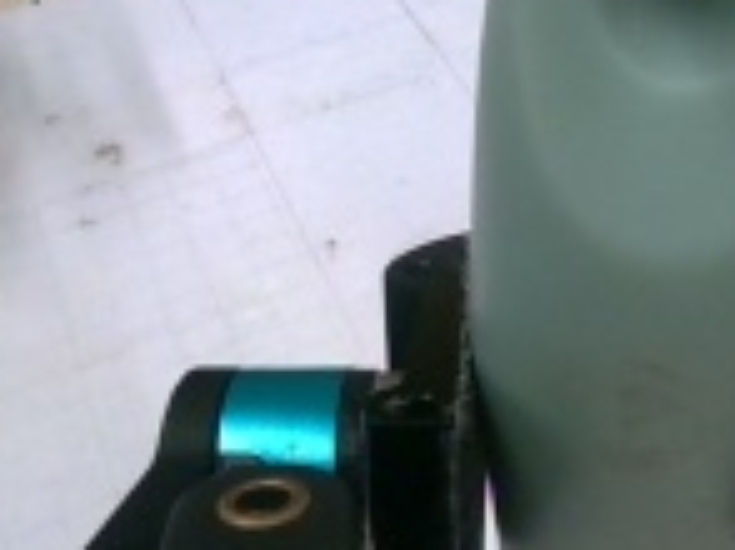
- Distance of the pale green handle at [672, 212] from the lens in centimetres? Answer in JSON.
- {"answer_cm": 7.0}
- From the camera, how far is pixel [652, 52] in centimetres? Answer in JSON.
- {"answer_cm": 6.8}
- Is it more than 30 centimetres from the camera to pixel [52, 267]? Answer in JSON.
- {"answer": true}
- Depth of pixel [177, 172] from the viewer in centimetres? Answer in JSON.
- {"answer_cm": 62.3}
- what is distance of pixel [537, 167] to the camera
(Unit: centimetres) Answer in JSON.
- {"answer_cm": 7.2}
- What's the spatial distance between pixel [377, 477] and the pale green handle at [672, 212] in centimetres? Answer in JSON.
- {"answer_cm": 3.1}
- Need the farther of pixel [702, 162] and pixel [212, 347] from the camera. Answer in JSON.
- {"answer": "pixel [212, 347]"}
